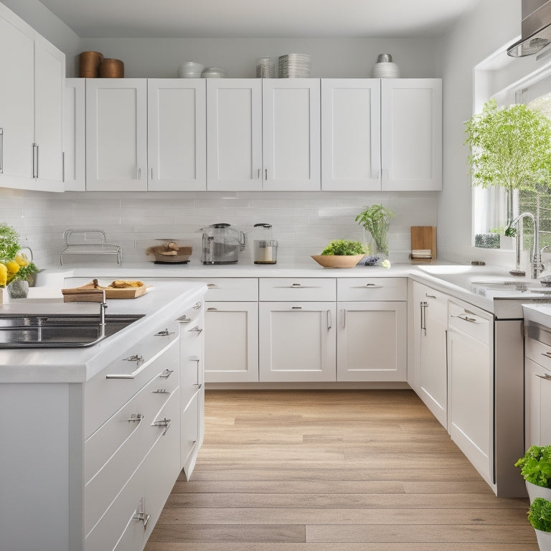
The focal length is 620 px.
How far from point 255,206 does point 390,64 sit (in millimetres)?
1506

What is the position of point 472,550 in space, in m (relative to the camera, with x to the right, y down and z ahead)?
(0.72, 1.00, 2.27)

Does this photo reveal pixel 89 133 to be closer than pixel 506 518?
No

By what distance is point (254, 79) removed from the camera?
460 centimetres

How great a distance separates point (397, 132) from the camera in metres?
4.67

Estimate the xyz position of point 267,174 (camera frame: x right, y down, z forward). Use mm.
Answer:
(-56, -754, 4648)

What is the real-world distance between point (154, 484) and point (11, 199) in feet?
8.95

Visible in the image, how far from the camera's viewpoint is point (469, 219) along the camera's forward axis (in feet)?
14.1

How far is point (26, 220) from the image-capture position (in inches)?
175

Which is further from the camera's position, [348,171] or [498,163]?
[348,171]

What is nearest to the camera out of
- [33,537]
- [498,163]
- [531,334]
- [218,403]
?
[33,537]

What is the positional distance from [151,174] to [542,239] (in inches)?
108

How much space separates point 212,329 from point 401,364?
4.44ft

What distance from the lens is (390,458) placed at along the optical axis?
320 cm

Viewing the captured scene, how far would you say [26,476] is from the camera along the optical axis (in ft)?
4.46

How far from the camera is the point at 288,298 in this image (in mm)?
4336

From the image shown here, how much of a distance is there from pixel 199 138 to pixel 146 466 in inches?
121

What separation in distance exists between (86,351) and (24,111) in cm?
259

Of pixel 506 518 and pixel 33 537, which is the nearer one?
pixel 33 537

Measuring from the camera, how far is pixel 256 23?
4586 millimetres

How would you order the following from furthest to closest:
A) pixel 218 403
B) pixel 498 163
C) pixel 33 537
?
pixel 218 403 → pixel 498 163 → pixel 33 537

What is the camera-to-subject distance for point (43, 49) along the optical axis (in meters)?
3.81

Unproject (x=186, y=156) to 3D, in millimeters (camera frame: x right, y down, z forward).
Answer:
(-660, -890, 4629)
